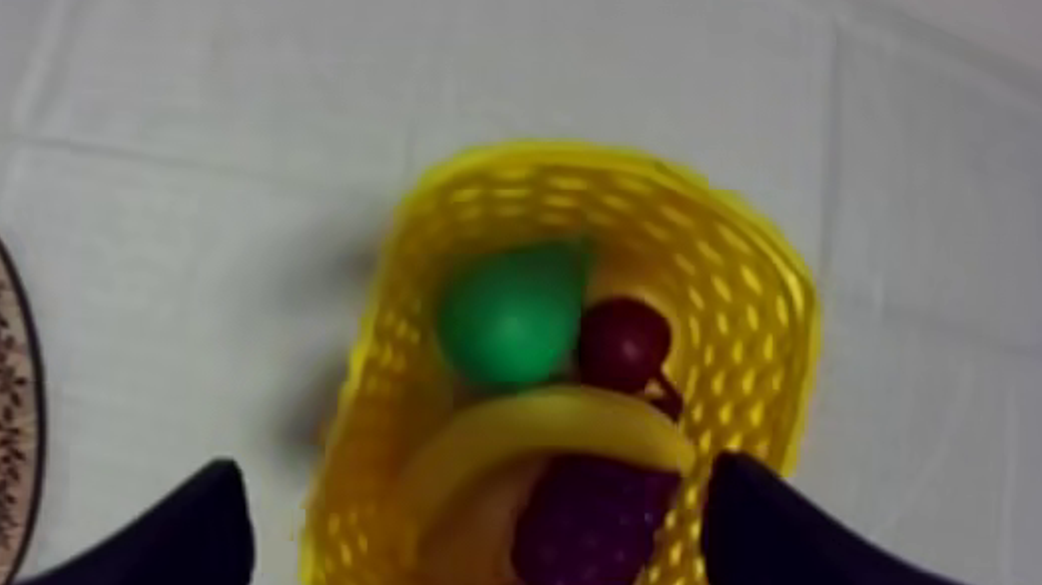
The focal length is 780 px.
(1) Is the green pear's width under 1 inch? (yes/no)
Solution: No
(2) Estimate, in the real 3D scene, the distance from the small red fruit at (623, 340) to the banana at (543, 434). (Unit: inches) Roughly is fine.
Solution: About 2 inches.
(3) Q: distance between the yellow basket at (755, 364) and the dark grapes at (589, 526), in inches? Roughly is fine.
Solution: Estimated: 4 inches.
